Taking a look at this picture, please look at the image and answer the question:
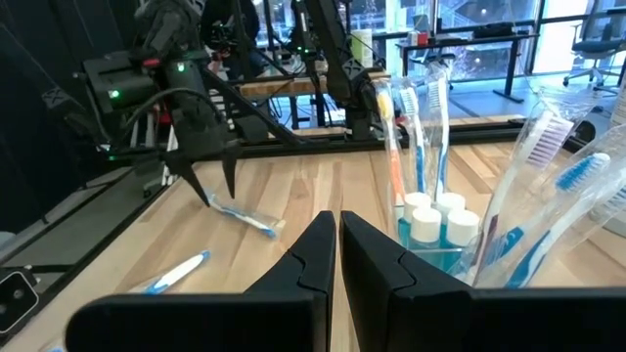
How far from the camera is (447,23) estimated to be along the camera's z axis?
4088 mm

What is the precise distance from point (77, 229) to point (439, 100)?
2.50 meters

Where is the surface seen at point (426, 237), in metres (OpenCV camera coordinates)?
(0.091, 0.050, 0.249)

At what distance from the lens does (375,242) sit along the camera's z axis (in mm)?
80

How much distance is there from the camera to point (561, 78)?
4.00m

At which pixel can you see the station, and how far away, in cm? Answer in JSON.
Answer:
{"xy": [435, 220], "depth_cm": 24.6}

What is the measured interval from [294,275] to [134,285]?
14.25 inches

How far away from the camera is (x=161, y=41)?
14.62 inches

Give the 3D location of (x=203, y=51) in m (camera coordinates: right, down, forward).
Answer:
(-0.145, -0.164, 0.428)

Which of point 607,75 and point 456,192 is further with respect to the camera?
point 607,75

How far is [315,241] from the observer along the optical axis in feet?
0.27

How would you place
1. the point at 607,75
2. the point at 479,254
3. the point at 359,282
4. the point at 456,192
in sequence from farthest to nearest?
the point at 607,75 → the point at 456,192 → the point at 479,254 → the point at 359,282

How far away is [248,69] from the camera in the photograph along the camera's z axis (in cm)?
186.7

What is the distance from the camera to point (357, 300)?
8.5 cm

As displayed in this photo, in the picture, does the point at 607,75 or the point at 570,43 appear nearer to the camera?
the point at 607,75

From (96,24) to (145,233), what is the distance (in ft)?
10.64

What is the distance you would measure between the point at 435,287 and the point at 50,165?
309.2 cm

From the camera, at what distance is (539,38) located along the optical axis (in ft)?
13.21
